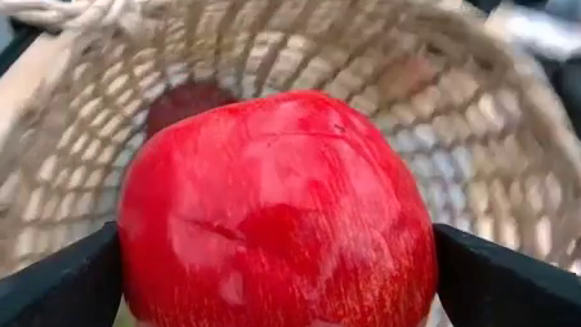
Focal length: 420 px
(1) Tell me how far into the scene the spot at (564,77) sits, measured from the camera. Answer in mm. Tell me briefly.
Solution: Depth: 469 mm.
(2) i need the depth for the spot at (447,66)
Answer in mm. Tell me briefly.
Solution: 273 mm.
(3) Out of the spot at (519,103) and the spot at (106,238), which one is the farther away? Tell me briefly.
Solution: The spot at (519,103).
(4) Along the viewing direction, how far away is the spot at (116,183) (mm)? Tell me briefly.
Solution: Close to 347 mm.
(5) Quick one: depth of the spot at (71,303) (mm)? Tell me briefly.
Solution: Maybe 72 mm.
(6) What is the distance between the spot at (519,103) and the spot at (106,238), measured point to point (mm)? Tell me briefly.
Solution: Just about 214 mm.
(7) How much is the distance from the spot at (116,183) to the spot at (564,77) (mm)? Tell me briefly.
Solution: Estimated: 465 mm.
